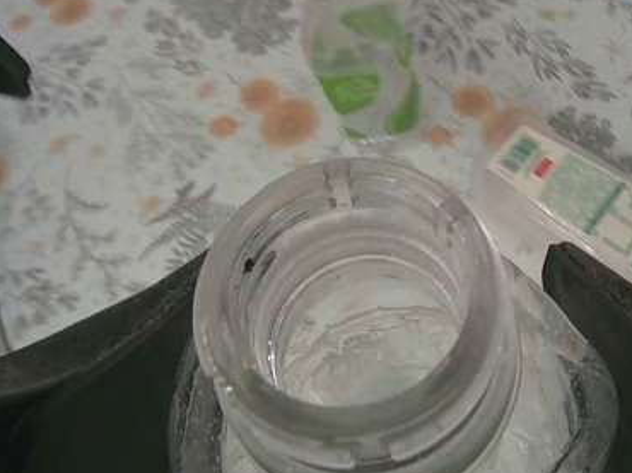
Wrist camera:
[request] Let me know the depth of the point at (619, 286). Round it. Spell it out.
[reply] eleven centimetres
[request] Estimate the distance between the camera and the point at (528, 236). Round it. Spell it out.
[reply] forty-three centimetres
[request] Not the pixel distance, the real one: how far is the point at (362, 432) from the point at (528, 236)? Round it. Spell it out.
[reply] thirty-six centimetres
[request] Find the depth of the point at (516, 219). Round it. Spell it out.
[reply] forty centimetres
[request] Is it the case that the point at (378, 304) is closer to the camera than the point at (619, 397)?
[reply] no
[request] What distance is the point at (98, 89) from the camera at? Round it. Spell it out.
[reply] sixty centimetres
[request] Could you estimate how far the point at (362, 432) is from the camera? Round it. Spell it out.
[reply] nine centimetres
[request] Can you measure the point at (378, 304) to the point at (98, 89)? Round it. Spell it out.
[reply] fifty-four centimetres
